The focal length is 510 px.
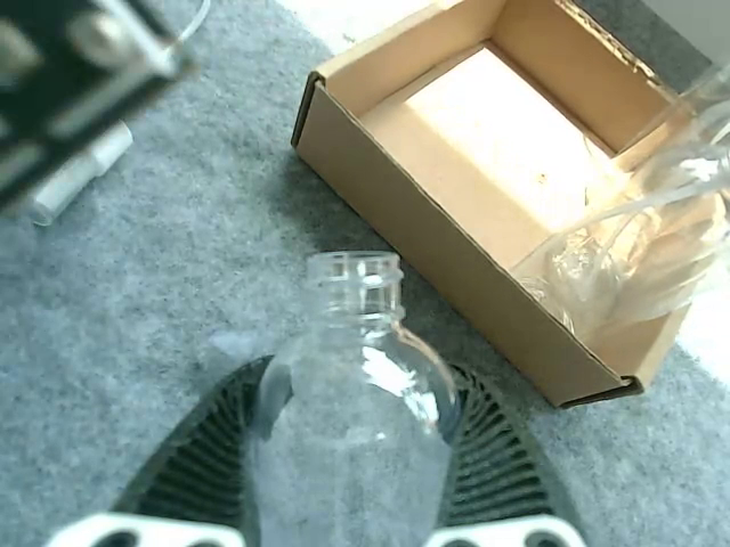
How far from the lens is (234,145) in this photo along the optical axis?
0.668 feet

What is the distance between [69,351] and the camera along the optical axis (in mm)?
153

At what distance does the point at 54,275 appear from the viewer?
0.529 feet

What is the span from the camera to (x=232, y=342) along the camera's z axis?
17.0 centimetres

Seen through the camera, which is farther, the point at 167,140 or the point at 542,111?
the point at 542,111

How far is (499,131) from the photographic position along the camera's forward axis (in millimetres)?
257

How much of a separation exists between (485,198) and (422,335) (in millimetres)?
78

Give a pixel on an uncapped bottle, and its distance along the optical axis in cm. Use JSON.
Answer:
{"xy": [353, 433], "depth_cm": 10.2}

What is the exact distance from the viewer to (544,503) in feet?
0.264

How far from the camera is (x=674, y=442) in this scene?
0.211 metres

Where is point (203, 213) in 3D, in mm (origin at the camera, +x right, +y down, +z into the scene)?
(-63, -22, 186)

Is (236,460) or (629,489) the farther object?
(629,489)

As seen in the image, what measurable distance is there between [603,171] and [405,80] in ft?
0.377

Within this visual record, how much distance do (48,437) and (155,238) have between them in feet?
0.225

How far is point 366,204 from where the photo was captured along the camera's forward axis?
0.197m

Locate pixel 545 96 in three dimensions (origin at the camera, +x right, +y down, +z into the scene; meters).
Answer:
(0.091, -0.097, 0.280)

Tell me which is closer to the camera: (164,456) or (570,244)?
(164,456)

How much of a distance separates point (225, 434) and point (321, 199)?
0.409ft
